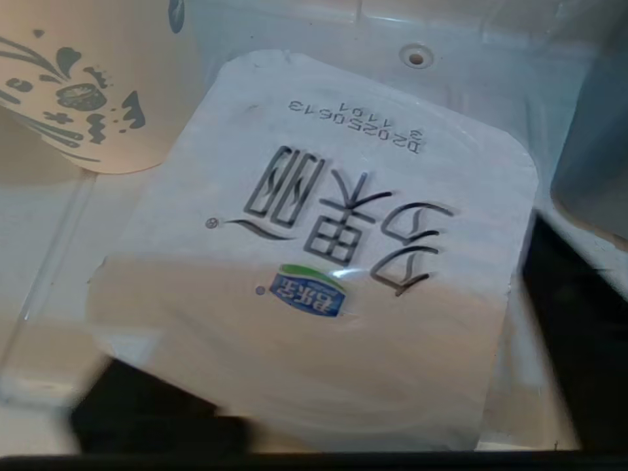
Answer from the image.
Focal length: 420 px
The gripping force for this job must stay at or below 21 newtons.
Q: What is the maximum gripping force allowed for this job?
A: The maximum gripping force allowed is 21 newtons.
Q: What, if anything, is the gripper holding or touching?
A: The gripper's dark fingers are on either side of a white-lidded package, but it isn't clear whether they are touching it.
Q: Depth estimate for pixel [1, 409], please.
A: 4.6 in.
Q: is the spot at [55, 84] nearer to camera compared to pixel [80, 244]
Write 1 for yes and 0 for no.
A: 1
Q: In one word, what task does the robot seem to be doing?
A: Grasping
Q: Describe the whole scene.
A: A white lid with dark Chinese characters, a printed date code and a small blue and green logo fills the middle of the view, on a pale surface. A pale cup with grey patterns stands at the upper left, and part of a plain greyish object shows at the right edge. Blurry black shapes come in from the lower left and the right.
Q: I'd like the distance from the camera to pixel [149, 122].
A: 5.2 in.
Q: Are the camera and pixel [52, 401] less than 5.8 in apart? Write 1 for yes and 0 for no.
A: 1
